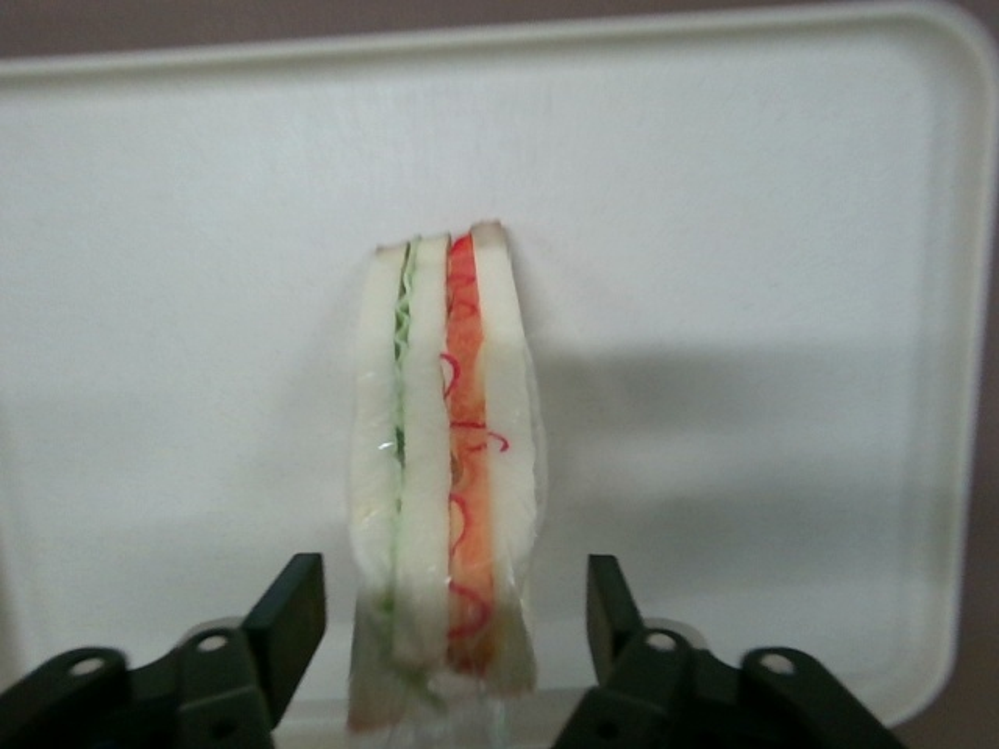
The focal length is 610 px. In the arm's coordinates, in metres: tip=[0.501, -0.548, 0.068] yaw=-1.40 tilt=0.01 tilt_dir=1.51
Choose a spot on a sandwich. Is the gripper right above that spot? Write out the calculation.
Sandwich: pixel (448, 486)
Going straight down, the gripper lands at: (458, 576)
Offset right in the image ≈ -0.001 m
Offset up in the image ≈ 0.029 m
Image right, in the arm's axes = (cos(yaw), sin(yaw)) = (cos(-1.40), sin(-1.40)) = (0.170, -0.985)
Image up, in the arm's axes = (-sin(yaw), cos(yaw)) = (0.985, 0.170)
Move = offset right · image right + offset up · image up = -0.001 · (0.170, -0.985) + 0.029 · (0.985, 0.170) = (0.028, 0.006) m
Target = tip + move = (0.501, -0.548) + (0.028, 0.006) = (0.529, -0.542) m
Length of the move = √(0.028² + 0.006²) = 0.029 m
Lined up (within 0.02 m)? 0.029 ≥ 0.02, so no
